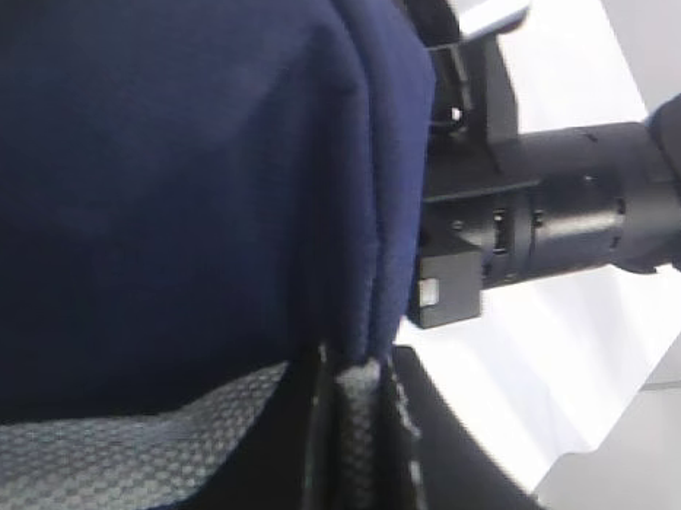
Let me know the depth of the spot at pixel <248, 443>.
0.09 meters.

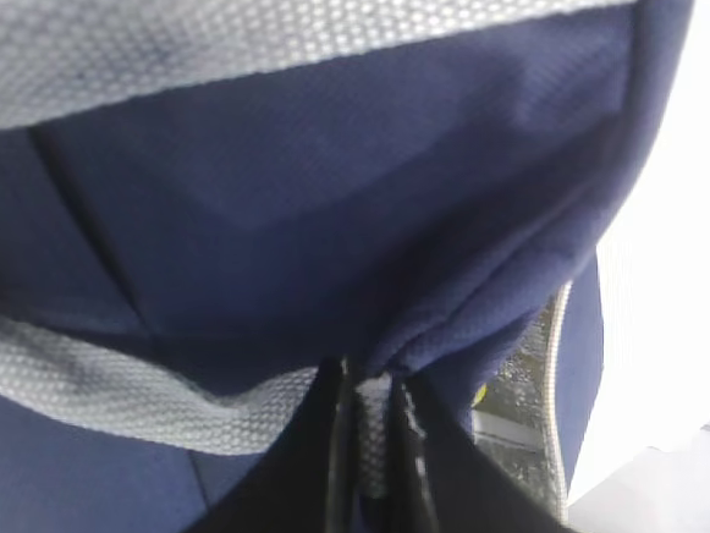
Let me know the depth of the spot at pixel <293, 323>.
0.13 meters.

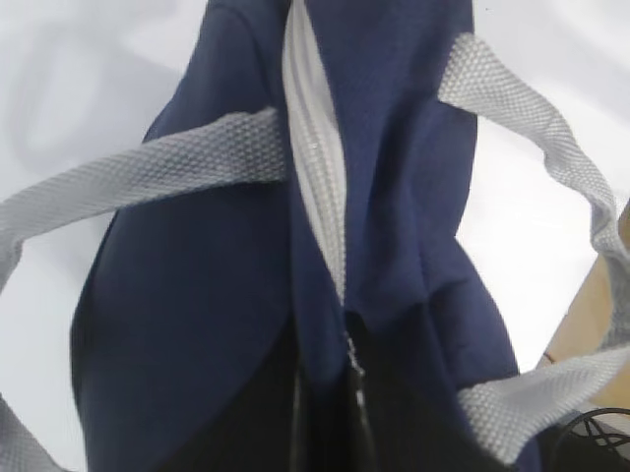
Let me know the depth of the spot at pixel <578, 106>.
0.43 meters.

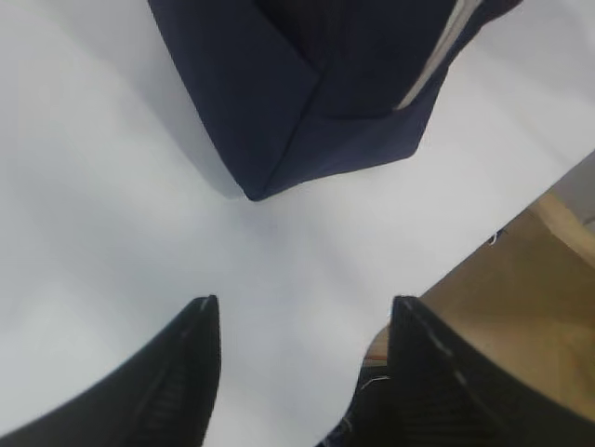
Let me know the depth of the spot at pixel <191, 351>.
0.09 meters.

